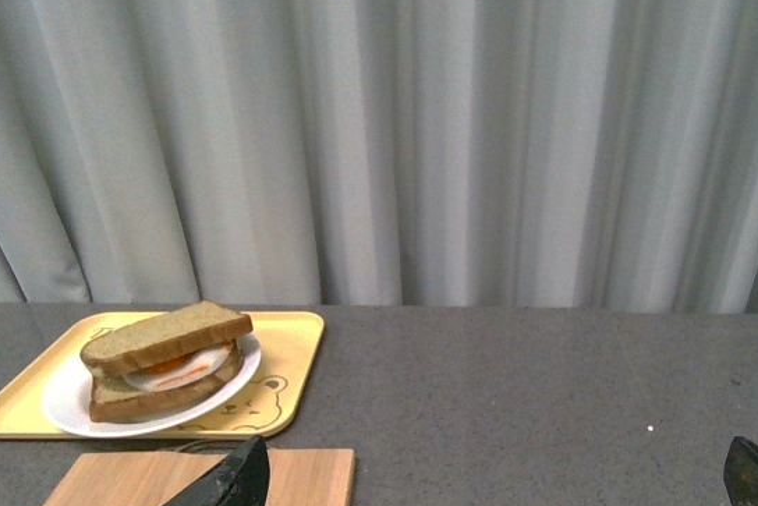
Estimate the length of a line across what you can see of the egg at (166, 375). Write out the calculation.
Actual span: about 8.5 cm
Edge pixels: (134, 386), (227, 356)
Span in the image = sqrt((227 - 134)^2 + (386 - 356)^2) = 98 px
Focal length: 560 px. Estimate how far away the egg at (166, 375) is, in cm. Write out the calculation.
Depth = focal length * actual span / span in the image = 560 * 8.5 / 98 = 48.6 cm
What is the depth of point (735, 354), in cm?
64.0
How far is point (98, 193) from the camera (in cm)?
65.3
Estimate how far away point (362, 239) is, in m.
0.72
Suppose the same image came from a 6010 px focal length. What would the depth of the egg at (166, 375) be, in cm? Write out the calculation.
Depth = focal length * actual span / span in the image = 6010 * 8.5 / 98 = 521.3 cm
